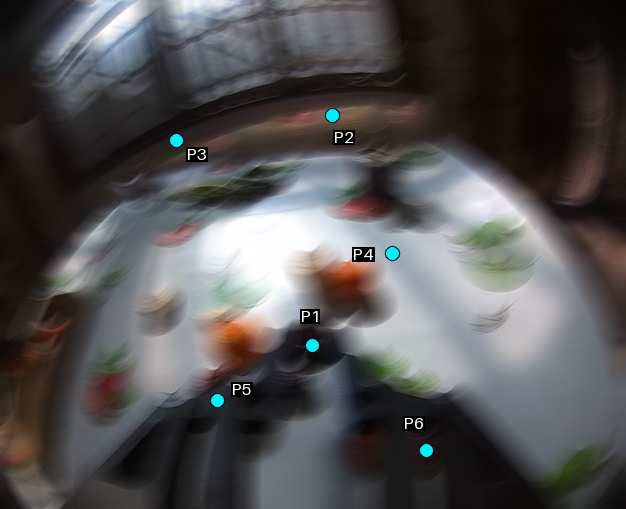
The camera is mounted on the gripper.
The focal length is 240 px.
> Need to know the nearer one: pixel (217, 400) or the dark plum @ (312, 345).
pixel (217, 400)
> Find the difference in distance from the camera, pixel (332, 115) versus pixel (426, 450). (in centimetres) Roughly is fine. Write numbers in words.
thirty-eight centimetres
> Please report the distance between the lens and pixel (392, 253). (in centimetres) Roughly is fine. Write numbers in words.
twenty-three centimetres
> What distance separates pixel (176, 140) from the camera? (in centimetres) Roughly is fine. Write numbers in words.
one hundred three centimetres
